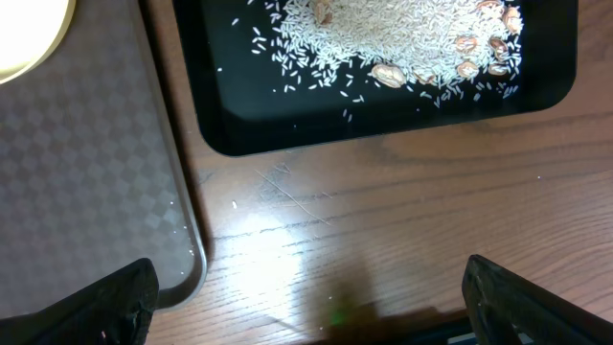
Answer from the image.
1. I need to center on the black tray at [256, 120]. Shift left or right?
Left
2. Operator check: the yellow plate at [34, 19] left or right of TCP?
Left
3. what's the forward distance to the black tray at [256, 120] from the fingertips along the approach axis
0.18 meters
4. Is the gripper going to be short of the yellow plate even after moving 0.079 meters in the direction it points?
Yes
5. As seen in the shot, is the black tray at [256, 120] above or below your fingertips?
Above
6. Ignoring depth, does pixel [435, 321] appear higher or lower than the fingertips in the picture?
Lower
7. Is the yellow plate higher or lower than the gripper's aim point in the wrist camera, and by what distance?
Up by 0.08 meters
